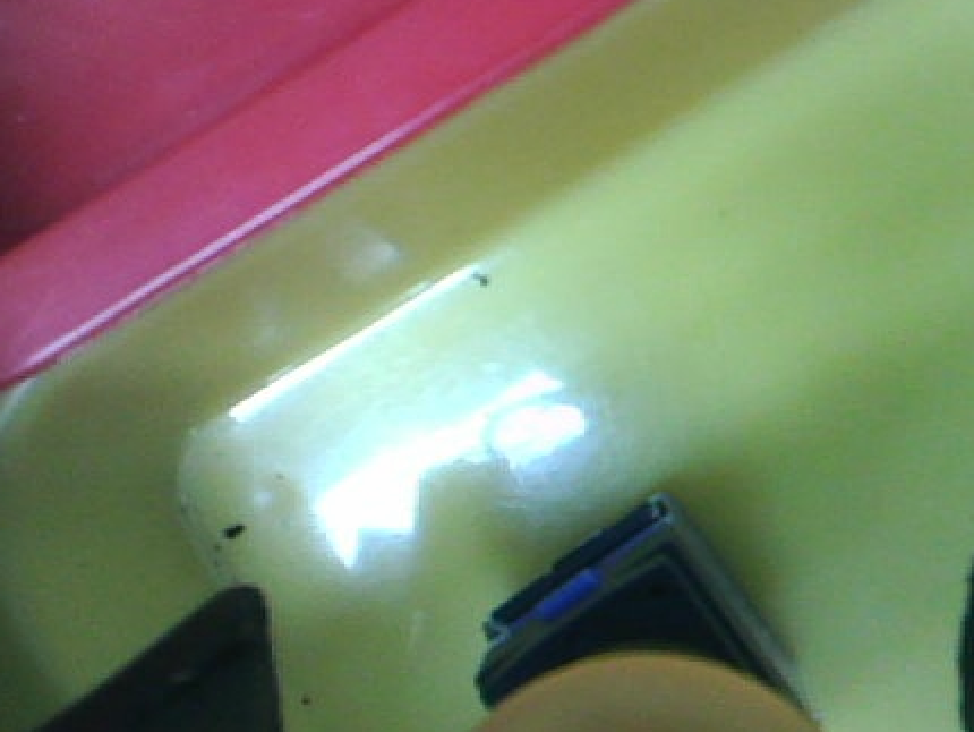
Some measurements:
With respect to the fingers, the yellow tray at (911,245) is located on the right.
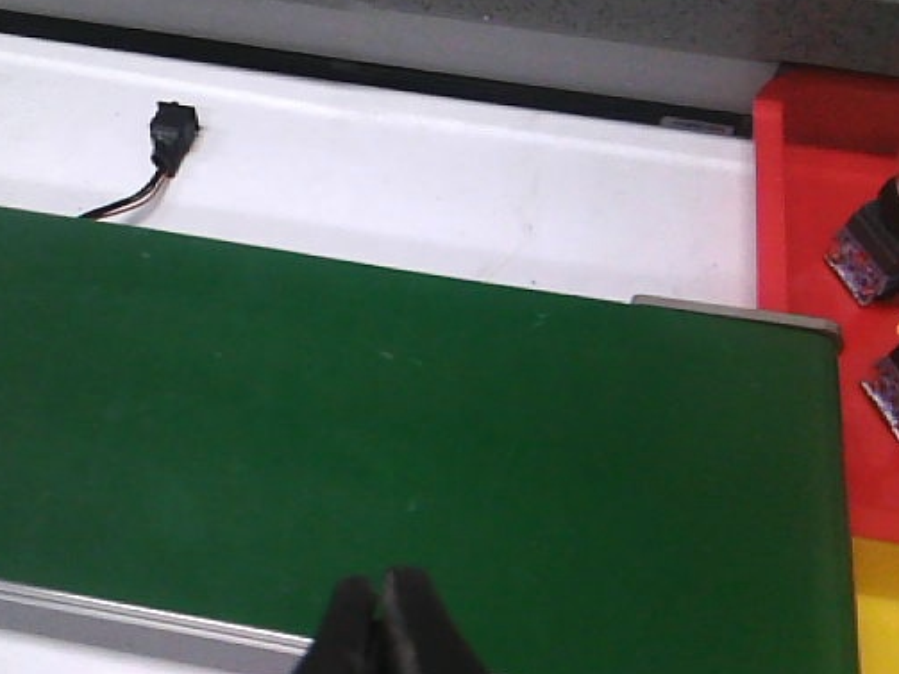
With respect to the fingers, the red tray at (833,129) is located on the right.
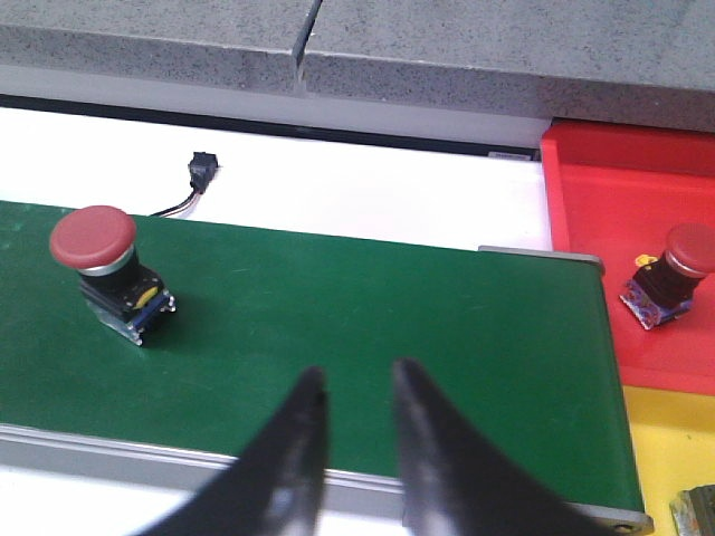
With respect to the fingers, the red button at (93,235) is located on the left.
